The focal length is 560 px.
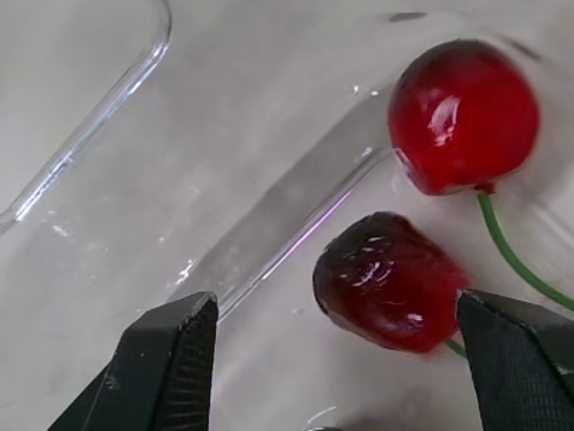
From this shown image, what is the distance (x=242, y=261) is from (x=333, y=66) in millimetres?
56

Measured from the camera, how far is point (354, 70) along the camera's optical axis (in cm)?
14.4

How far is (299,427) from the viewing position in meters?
0.14

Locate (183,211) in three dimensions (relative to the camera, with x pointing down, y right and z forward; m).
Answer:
(-0.001, -0.029, 0.156)

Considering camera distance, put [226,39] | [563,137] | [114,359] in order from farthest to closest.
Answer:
[226,39]
[563,137]
[114,359]

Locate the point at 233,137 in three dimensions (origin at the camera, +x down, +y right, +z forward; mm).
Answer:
(-21, -15, 154)

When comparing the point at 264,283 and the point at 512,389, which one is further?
the point at 264,283

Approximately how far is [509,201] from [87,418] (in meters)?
0.10

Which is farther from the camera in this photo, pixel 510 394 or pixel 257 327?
pixel 257 327

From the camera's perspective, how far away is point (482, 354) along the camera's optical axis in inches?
3.87

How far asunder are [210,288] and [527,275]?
0.08m

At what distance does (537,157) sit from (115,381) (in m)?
0.10

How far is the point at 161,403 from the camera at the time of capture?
65 mm

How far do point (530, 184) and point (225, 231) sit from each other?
0.08 metres

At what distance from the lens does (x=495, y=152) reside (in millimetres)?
111

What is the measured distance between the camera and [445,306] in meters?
0.11

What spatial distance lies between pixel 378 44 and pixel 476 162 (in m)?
0.05

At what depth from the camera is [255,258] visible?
149 mm

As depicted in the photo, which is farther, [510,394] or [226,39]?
[226,39]

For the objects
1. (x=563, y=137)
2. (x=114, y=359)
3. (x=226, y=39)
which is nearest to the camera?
(x=114, y=359)

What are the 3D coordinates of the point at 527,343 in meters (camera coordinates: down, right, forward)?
(0.018, 0.033, 0.074)

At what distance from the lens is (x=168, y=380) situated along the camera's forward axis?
69 millimetres

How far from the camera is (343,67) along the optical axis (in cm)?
14.5
